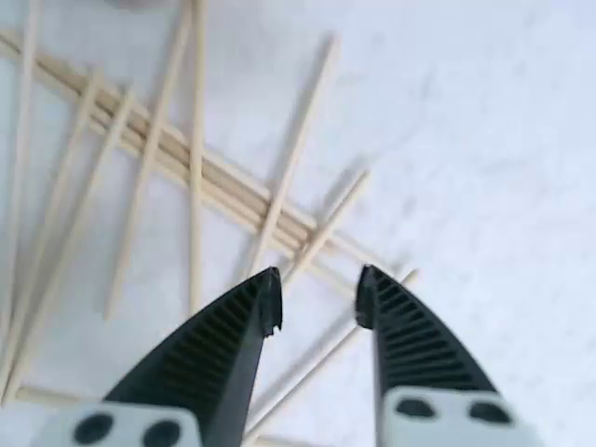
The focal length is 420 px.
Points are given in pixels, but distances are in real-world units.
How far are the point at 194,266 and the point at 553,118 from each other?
21.4 centimetres

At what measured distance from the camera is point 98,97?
0.22 meters

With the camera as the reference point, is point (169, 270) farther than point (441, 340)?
Yes

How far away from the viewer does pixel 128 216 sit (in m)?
0.22

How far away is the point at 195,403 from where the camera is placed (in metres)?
0.08

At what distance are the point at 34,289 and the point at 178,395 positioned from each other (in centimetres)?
18.3

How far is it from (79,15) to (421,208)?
20.2cm

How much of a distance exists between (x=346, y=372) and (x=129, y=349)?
122 millimetres

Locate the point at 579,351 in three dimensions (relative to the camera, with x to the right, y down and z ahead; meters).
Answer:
(0.161, 0.075, 0.248)

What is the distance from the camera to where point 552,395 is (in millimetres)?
252

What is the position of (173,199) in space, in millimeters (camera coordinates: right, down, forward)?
(-71, -13, 223)

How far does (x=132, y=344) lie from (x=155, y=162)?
0.330 ft

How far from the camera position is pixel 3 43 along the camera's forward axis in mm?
211

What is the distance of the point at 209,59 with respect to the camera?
0.707 ft

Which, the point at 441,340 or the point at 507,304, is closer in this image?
the point at 441,340

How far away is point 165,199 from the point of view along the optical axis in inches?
8.78

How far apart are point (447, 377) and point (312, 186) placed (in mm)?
153

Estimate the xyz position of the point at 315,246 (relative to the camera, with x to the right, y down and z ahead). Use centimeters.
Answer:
(0.5, 1.2, 23.1)

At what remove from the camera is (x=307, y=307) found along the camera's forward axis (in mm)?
235

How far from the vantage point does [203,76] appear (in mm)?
217
